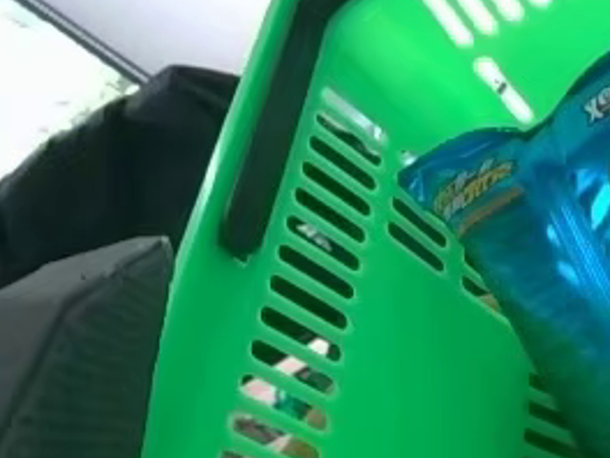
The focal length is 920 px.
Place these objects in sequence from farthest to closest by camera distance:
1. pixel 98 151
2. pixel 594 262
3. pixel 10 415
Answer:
pixel 98 151 → pixel 594 262 → pixel 10 415

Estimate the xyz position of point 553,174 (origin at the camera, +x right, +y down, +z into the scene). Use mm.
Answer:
(85, -19, 307)

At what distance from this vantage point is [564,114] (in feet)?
1.012

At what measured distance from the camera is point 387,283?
33.4cm

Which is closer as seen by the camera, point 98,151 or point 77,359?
point 77,359

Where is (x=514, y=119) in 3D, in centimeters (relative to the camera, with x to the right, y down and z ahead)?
(8.4, -4.4, 36.2)

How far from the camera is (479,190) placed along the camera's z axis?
0.330 meters

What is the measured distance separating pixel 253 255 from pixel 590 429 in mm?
130

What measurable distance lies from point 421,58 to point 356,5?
0.032m

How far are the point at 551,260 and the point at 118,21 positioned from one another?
696 millimetres

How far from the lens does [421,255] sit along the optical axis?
0.354m

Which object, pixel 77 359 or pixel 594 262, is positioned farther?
pixel 594 262

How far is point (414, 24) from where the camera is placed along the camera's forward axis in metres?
0.344

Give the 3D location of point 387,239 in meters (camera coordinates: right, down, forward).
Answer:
(0.031, 0.004, 0.341)

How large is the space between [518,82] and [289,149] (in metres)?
0.096

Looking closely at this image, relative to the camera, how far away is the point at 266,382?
28.8 centimetres

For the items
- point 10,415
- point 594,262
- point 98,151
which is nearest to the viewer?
point 10,415

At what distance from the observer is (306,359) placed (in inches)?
11.82

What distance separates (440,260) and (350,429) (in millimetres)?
84

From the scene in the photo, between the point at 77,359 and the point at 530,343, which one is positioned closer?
the point at 77,359

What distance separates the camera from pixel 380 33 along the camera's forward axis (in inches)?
13.74

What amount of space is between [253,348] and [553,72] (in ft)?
0.511

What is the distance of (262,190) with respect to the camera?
0.309 m
